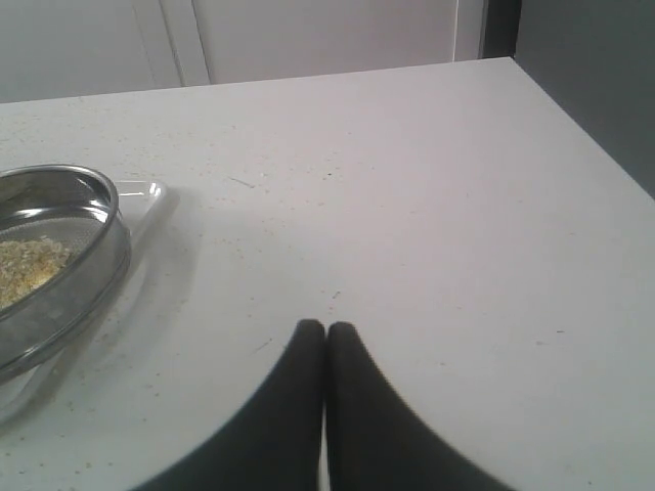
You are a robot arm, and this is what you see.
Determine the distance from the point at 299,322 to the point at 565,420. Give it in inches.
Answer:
6.4 in or so.
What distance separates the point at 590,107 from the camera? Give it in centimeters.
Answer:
Looks like 53.1 cm.
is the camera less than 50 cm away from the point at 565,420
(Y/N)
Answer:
Y
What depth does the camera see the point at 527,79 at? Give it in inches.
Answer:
I'd say 24.7 in.
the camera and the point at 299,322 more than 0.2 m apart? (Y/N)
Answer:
Y
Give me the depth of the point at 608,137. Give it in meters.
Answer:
Somewhere near 0.498 m.
